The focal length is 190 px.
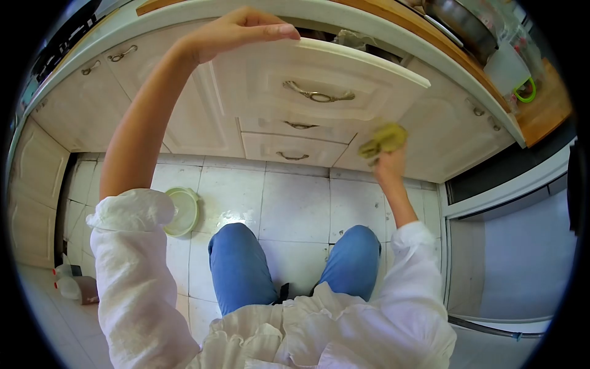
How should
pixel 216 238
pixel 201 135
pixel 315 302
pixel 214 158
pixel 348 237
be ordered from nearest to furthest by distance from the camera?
pixel 315 302 < pixel 216 238 < pixel 348 237 < pixel 201 135 < pixel 214 158

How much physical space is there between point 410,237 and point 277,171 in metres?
0.62

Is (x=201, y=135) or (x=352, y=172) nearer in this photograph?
(x=201, y=135)

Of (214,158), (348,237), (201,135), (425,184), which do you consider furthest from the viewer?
(425,184)

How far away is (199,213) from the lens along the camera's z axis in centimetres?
71.9

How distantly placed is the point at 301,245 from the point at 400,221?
46.9cm

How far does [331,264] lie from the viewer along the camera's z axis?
52.2 cm

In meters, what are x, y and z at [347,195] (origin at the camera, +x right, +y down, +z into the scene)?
(0.247, 0.034, 0.854)

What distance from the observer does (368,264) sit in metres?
0.46

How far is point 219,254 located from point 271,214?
14.40 inches

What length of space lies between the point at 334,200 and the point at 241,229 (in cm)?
47.8

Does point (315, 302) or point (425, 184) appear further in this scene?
point (425, 184)

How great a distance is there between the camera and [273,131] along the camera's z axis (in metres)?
0.56

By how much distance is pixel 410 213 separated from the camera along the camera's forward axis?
0.37m

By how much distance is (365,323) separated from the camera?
204mm

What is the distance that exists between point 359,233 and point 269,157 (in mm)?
428

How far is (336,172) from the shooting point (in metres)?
0.89

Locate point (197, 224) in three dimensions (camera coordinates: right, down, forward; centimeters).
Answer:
(-40.8, 15.3, 71.5)

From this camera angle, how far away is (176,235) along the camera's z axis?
2.160 feet

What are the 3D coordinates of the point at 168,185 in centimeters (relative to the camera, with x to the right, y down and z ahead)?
(-58.4, -1.1, 74.0)

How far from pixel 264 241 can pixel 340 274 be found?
1.248ft

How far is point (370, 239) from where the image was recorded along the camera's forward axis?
1.668ft

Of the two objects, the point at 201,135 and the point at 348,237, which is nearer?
the point at 348,237
